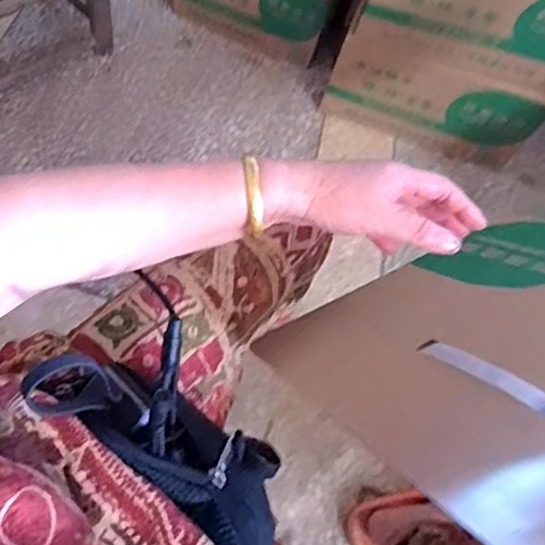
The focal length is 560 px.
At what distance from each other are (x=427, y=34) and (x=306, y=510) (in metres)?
0.81

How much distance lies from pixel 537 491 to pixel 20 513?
295 millimetres

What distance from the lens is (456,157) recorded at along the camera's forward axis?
4.133 feet

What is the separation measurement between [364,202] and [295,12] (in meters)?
0.93

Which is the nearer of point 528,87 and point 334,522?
point 334,522

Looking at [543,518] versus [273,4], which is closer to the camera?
[543,518]

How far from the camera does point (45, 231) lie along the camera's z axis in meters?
0.34

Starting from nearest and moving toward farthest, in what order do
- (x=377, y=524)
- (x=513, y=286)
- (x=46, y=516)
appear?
(x=46, y=516), (x=513, y=286), (x=377, y=524)

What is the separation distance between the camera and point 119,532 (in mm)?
347

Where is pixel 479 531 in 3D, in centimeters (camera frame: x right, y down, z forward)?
(10.6, 13.6, 38.5)

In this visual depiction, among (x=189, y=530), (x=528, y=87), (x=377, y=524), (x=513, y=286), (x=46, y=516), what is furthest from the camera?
(x=528, y=87)

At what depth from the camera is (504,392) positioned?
486 millimetres

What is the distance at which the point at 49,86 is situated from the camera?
1.15 metres

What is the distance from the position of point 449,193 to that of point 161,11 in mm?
1144

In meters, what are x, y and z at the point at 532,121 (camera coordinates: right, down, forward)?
(0.467, -0.294, 1.139)

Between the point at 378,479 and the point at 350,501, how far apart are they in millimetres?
62

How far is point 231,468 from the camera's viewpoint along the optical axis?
16.71 inches

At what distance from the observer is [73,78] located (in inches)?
46.43

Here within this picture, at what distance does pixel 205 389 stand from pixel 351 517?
0.47m

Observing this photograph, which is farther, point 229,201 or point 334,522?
point 334,522

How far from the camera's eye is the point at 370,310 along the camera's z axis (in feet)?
2.02

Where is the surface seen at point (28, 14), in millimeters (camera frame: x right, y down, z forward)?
(-604, -641, 1226)

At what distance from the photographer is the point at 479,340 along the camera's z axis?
0.55 m
